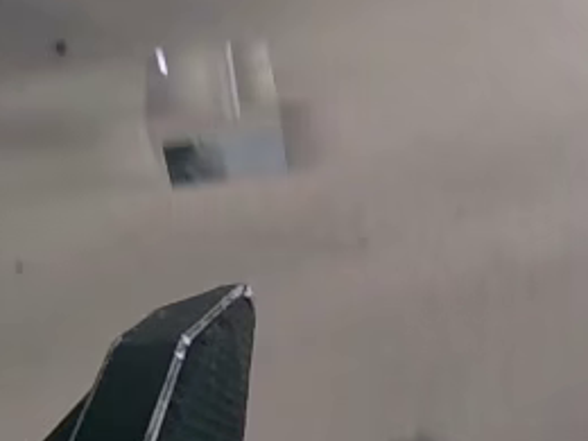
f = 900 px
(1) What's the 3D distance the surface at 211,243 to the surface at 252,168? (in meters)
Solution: 0.025 m
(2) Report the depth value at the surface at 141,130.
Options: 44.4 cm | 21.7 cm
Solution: 21.7 cm
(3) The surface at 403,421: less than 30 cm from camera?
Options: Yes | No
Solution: Yes
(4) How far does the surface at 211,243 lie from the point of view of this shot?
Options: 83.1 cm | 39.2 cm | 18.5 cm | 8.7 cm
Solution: 18.5 cm
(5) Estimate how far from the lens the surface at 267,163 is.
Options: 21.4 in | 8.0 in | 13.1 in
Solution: 8.0 in
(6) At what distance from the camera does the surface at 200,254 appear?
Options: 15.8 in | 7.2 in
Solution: 7.2 in
